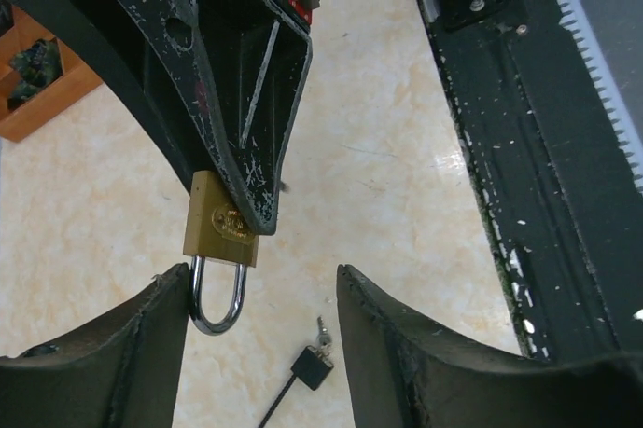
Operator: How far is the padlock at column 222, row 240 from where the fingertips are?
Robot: 2.0 cm.
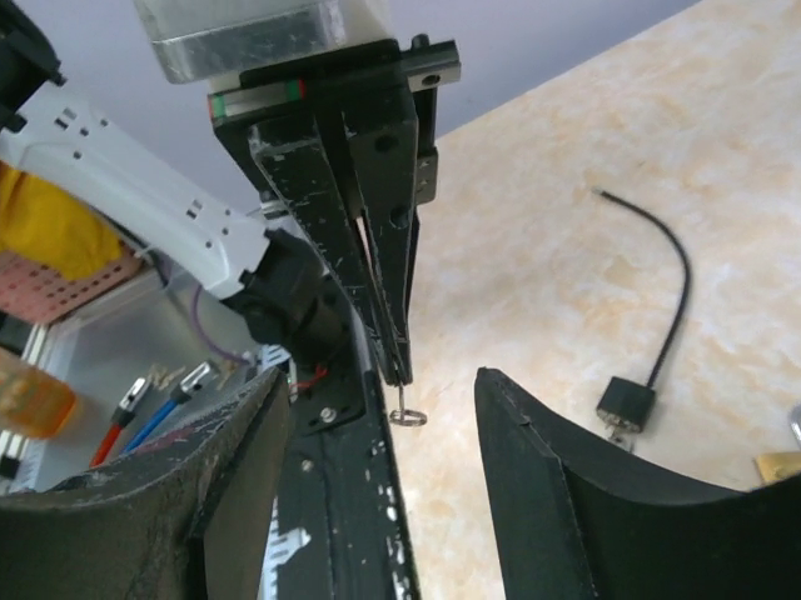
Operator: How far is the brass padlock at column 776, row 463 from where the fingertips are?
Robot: 31.4 cm.
